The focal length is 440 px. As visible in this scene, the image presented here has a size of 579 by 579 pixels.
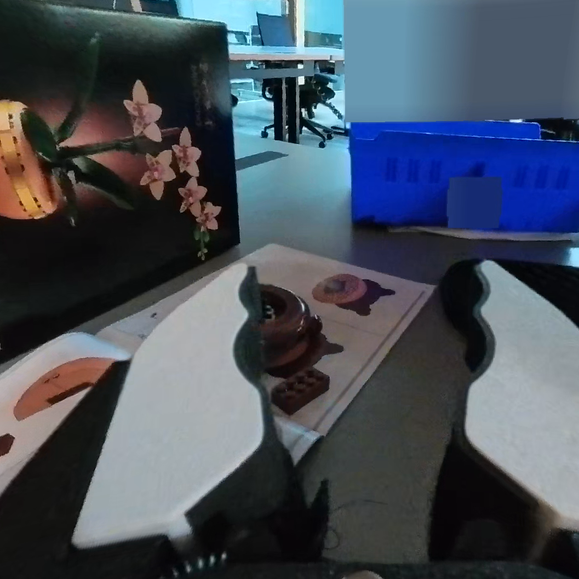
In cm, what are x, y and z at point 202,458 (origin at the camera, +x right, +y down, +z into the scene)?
(-1.3, 2.7, 7.3)

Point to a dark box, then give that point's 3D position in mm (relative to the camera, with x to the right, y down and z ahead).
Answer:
(78, 178), at (-125, -68, 300)

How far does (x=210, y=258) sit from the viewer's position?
16.63 inches

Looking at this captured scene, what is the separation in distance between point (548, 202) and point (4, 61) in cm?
46.8

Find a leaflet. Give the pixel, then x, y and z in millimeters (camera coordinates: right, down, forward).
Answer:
(368,315), at (65, 20, 337)

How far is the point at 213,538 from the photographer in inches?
2.74

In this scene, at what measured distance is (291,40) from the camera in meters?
3.835

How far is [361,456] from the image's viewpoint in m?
0.219

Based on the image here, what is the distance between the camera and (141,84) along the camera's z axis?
31.5 cm

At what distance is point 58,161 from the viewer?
0.286 m

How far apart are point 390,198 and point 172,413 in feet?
1.403

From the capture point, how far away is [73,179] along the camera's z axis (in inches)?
11.69

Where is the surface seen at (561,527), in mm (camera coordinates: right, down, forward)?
(37, 33, 54)

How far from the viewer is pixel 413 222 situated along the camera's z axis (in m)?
0.485
